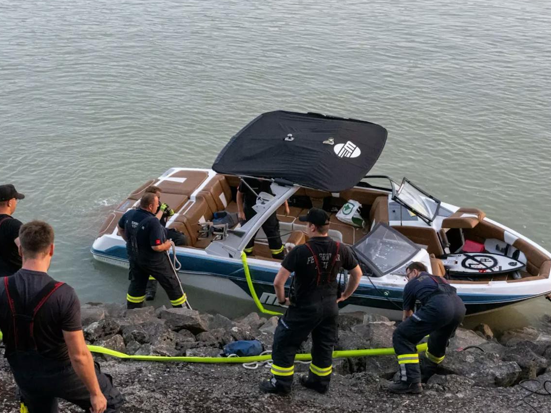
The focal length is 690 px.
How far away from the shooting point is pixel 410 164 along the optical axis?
1467 centimetres

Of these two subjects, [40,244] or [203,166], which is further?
[203,166]

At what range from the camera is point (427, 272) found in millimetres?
6891

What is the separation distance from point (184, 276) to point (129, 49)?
12520 millimetres

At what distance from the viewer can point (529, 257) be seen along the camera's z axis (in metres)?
9.85

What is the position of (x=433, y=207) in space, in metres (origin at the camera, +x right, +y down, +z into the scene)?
(2.42, 0.02, 10.60)

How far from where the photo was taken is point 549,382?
6.91m

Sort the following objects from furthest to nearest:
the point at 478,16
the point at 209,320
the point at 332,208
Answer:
the point at 478,16 > the point at 332,208 > the point at 209,320

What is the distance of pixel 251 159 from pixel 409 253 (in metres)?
2.53

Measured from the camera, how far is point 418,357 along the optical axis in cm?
690

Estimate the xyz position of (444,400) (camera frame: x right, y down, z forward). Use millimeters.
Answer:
(1556, 1786, 6415)

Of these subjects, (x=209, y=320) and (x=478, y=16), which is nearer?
(x=209, y=320)

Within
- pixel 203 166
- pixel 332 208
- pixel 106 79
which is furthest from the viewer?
pixel 106 79

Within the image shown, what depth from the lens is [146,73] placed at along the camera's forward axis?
19.4m

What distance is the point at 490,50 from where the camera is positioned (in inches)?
825

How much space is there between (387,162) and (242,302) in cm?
582

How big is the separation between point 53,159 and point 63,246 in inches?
144

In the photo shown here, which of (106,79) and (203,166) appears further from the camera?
(106,79)

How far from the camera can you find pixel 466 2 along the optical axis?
25863 millimetres

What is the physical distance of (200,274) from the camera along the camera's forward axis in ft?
33.3

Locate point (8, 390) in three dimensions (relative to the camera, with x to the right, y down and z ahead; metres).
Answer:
(-2.32, 1.59, 6.09)

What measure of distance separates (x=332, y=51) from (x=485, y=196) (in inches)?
353

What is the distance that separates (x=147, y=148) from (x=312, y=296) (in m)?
10.1
